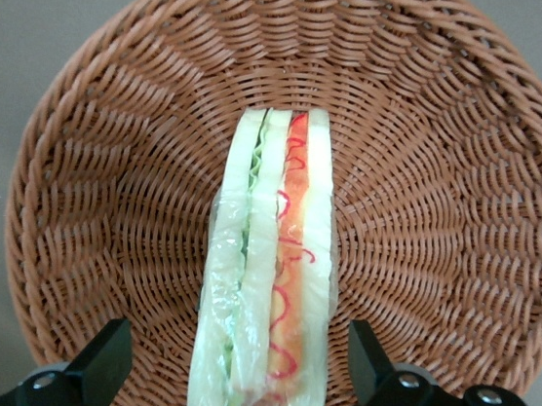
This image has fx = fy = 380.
Distance from the sandwich at (269, 269) to the round brown basket at (93, 161)?
Answer:
approx 121mm
Distance from point (73, 57) to point (324, 305)?
Answer:
approx 155mm
Distance from point (221, 236) to point (357, 387)?
Answer:
approx 76mm
Distance from point (271, 92) to point (126, 398)?
Answer:
approx 195mm
Give the depth of the sandwich at (269, 269) relative to the camera.
Answer:
Looks like 148mm.
